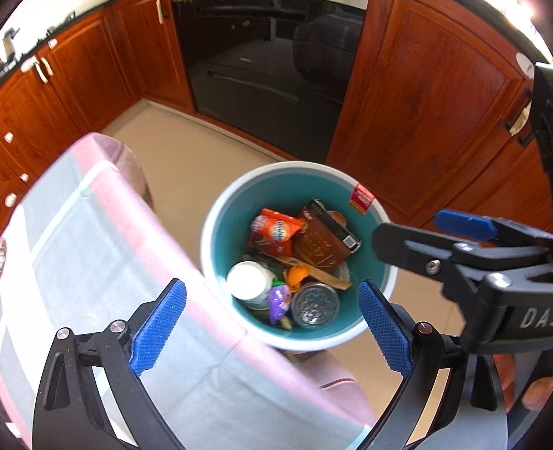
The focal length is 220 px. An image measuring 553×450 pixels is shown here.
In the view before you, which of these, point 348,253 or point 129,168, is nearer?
point 348,253

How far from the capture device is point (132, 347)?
0.057 meters

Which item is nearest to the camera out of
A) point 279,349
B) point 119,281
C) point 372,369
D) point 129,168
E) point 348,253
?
point 119,281

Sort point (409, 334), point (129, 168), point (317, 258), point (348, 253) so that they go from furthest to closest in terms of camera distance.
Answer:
point (129, 168) > point (317, 258) > point (348, 253) > point (409, 334)

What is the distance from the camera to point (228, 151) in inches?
34.27

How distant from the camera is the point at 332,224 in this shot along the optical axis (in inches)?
12.29

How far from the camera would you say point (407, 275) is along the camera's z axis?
0.668 metres

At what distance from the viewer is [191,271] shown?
178 mm

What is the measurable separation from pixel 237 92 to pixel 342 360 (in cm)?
90.1

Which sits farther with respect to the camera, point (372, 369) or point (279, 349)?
point (372, 369)

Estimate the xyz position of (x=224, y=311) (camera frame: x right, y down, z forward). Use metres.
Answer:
(-0.041, 0.069, 0.162)

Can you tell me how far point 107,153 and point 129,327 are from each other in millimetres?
415

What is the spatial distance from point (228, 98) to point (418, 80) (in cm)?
59.8

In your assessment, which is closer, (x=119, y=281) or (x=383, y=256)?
(x=383, y=256)

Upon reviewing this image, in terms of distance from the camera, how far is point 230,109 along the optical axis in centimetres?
69.8

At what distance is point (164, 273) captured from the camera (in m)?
0.168

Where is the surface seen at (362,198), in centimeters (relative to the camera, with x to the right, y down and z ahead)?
(11.6, -3.6, 28.0)

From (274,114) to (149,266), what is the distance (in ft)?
1.924

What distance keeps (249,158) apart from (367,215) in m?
0.669

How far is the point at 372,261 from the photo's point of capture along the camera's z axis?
11.11 inches

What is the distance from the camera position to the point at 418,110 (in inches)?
13.34

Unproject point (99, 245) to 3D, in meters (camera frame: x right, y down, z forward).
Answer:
(-0.184, 0.022, 0.173)

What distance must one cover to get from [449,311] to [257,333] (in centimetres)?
84.0
